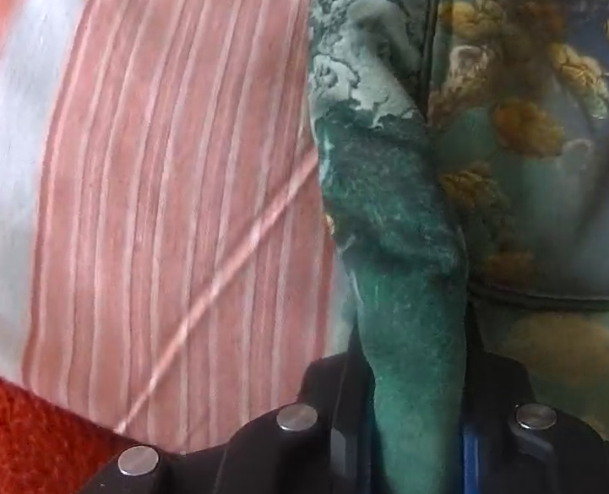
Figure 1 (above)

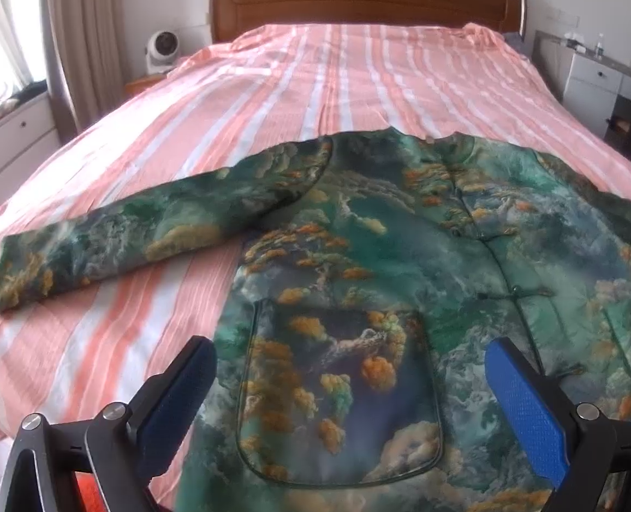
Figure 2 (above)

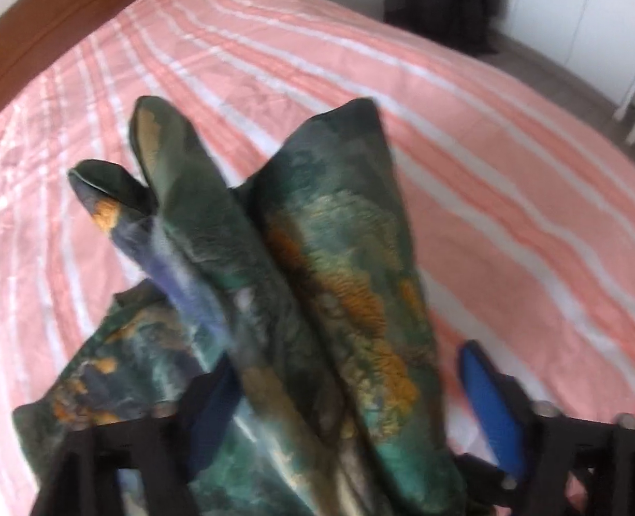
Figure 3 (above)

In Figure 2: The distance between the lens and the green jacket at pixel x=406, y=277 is 12.5 inches.
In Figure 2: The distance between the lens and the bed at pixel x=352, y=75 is 44.0 inches.
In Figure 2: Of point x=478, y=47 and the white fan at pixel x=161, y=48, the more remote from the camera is the white fan at pixel x=161, y=48.
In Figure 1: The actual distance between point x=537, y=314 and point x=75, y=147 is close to 5.2 inches.
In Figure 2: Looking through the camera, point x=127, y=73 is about 86.5 inches away.
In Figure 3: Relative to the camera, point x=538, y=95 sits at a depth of 18.7 inches.
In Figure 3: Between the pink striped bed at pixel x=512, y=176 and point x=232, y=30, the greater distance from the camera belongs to point x=232, y=30.
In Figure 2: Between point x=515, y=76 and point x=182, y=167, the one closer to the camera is point x=182, y=167.
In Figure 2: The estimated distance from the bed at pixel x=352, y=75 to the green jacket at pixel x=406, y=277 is 41.3 inches.
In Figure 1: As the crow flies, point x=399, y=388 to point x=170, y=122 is 3.8 inches.
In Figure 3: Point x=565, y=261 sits 12.1 inches from the camera.
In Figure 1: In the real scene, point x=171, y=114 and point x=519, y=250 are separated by 3.8 inches, point to point.
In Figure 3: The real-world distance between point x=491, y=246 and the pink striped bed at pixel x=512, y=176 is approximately 5.2 inches.
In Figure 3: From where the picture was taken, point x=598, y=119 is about 52.6 inches away.
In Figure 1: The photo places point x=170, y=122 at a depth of 5.5 inches.
